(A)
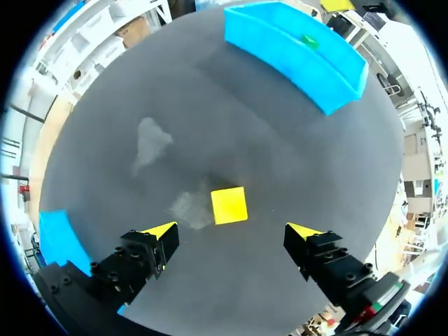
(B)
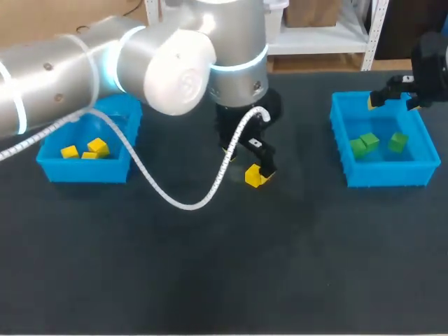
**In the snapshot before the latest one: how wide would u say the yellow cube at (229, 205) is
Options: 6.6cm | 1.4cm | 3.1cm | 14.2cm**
3.1cm

